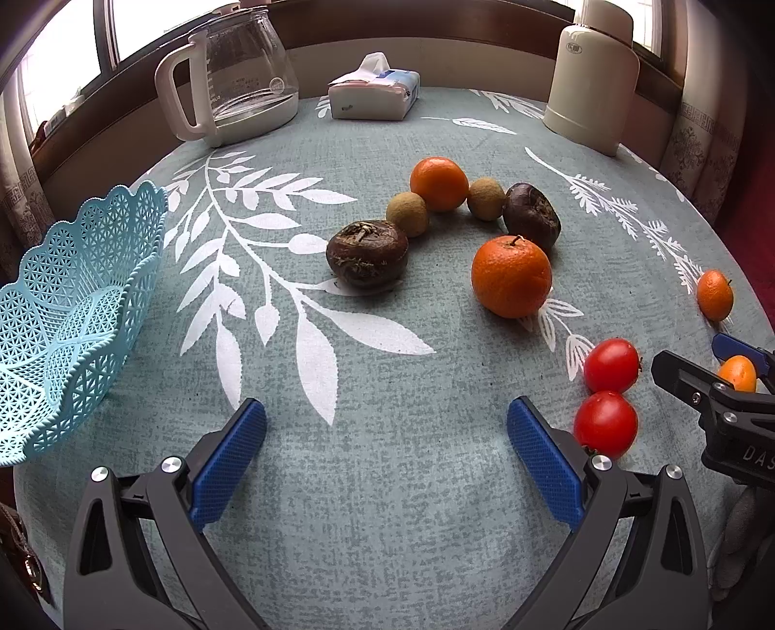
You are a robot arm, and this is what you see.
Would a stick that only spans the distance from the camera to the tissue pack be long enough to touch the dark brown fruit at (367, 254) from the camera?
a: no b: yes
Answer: b
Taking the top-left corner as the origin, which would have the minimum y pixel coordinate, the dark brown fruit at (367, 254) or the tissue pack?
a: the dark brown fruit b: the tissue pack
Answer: b
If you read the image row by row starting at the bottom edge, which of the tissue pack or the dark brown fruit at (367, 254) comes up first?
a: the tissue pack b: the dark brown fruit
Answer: b
